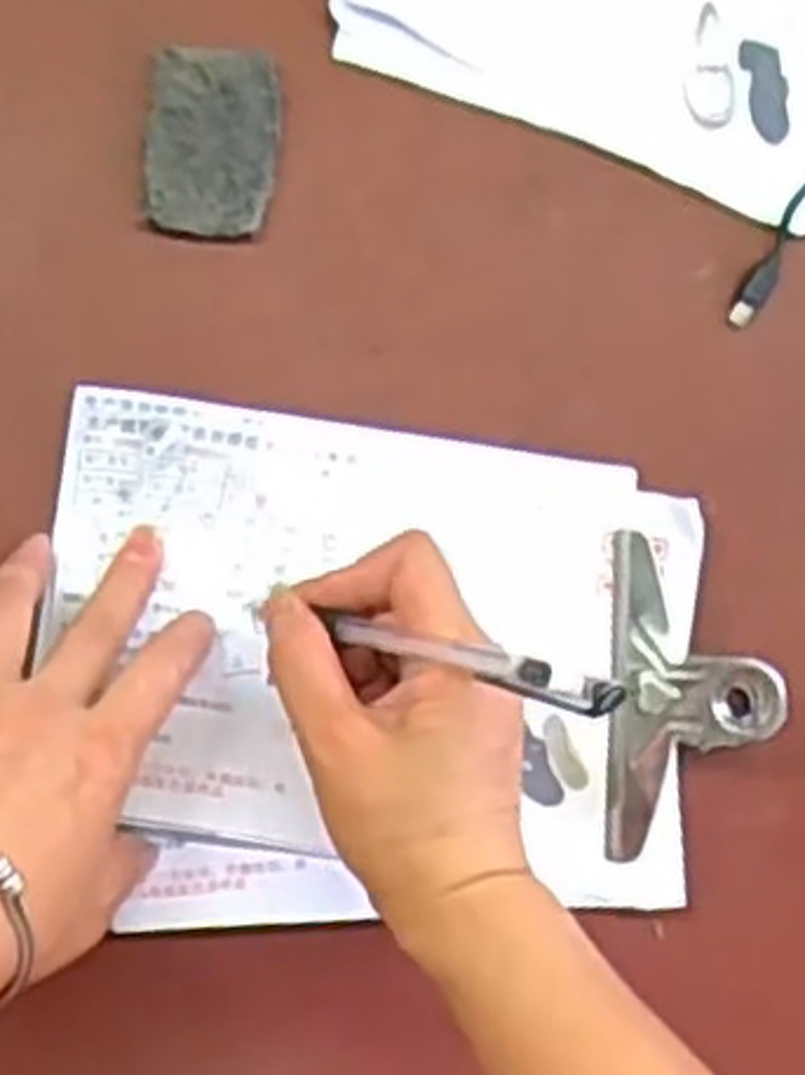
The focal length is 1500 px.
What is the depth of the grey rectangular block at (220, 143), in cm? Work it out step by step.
Opposite edges: (211, 47), (211, 240)
Actual size ≈ 7.0 cm
Size in the image = 240 - 47 = 193 px
Distance from the camera = focal length · actual size / size in the image = 1500 · 7.0 / 193 = 54.4 cm
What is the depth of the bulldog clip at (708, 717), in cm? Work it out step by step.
Opposite edges: (632, 529), (623, 863)
Actual size ≈ 12.1 cm
Size in the image = √((632 - 623)² + (863 - 529)²) = 334 px
Distance from the camera = focal length · actual size / size in the image = 1500 · 12.1 / 334 = 54.3 cm
